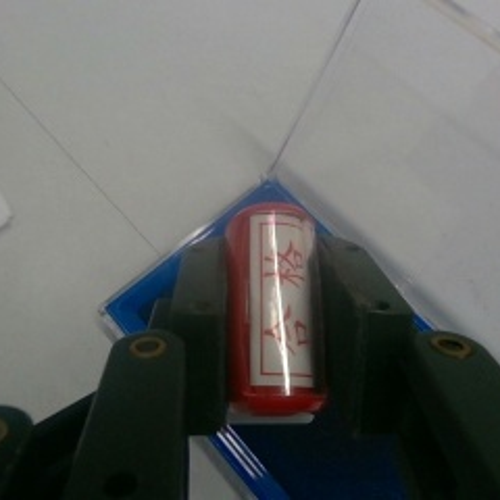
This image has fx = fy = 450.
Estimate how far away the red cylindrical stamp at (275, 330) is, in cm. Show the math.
Real size ~ 4.1 cm
Edge pixels: (272, 204), (277, 413)
Size in pixels = sqrt((277 - 272)**2 + (413 - 204)**2) = 209 px
Depth = focal length * real size / size in pixels = 450 * 4.1 / 209 = 8.8 cm
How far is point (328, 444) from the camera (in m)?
0.15
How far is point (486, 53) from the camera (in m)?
0.23
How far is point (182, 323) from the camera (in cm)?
7.5
